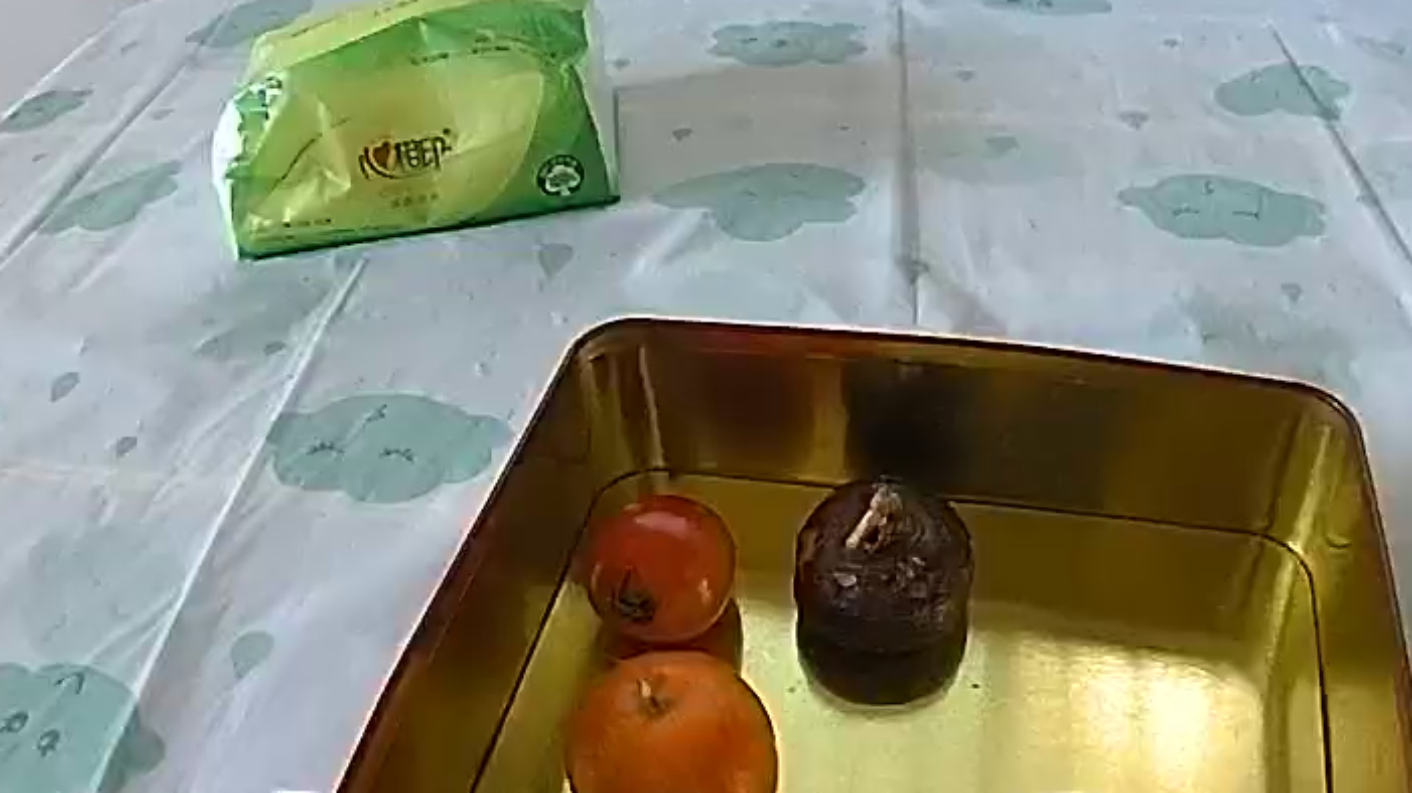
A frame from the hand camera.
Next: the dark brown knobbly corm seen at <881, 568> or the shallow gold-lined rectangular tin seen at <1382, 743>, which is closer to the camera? the shallow gold-lined rectangular tin
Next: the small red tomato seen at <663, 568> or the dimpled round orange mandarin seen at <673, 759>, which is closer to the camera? the dimpled round orange mandarin
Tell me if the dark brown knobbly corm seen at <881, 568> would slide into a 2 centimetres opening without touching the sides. no
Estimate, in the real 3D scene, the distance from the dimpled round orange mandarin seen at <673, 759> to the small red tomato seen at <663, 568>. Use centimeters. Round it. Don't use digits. five centimetres
